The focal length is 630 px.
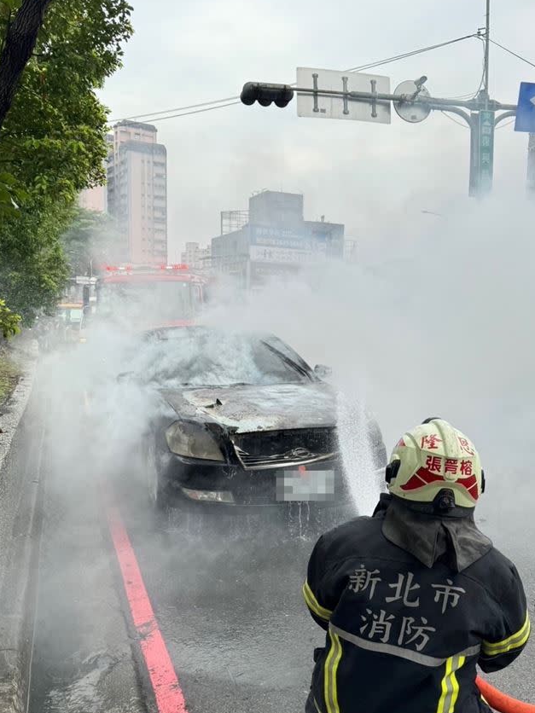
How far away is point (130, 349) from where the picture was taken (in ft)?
21.4

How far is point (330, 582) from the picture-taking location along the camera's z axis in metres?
2.09

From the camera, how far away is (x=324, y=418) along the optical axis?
15.2 feet

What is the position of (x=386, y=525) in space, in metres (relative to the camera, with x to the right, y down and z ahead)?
(0.39, 0.55, 2.03)

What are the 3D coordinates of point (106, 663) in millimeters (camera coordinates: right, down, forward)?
(-825, 1570, 3161)

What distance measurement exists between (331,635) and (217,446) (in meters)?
2.29

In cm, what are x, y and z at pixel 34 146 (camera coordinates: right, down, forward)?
(-282, -254, 780)

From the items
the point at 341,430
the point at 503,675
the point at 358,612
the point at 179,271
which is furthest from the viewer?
the point at 179,271

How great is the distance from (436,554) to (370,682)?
47cm

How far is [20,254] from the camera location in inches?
626

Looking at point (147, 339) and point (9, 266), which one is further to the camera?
point (9, 266)

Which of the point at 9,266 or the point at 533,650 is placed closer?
the point at 533,650

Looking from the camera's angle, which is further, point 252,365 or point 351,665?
point 252,365

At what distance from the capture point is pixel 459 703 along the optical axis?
194cm

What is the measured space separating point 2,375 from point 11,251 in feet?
19.4

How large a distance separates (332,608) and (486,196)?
14047 millimetres

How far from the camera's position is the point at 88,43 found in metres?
8.10

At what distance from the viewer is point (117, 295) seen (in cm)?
1443

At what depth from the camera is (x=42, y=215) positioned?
14.8 meters

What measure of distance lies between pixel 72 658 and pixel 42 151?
6554 mm

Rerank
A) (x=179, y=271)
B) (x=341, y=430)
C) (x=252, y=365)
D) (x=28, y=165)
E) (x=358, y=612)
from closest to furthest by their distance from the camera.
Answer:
(x=358, y=612) < (x=341, y=430) < (x=252, y=365) < (x=28, y=165) < (x=179, y=271)

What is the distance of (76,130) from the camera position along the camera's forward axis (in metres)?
8.41

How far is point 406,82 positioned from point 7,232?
28.9 ft
